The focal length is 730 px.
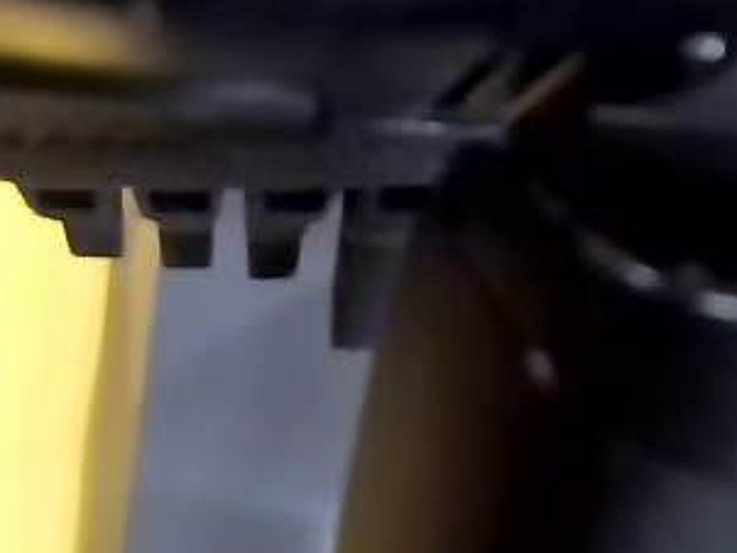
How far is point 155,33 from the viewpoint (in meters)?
0.055

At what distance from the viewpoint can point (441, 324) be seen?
0.209 ft

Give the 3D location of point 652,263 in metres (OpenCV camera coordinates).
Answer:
(0.019, -0.001, 0.055)

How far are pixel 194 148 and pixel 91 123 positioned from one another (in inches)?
0.44

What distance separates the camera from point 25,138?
0.069m

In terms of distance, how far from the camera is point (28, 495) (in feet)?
0.821

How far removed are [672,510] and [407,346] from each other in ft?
0.079

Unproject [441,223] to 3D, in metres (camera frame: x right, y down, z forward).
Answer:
(0.006, -0.004, 0.067)

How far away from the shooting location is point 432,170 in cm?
7.9

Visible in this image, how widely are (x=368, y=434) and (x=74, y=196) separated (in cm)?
6.8

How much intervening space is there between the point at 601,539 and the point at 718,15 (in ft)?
0.126

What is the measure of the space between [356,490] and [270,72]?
41 mm

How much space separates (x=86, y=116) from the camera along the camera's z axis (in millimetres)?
63

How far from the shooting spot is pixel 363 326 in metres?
0.129

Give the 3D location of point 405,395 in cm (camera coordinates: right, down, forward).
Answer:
(0.3, 1.1, 6.7)

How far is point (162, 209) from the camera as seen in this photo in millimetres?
119

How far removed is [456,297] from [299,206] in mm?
49

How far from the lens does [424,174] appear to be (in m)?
0.080
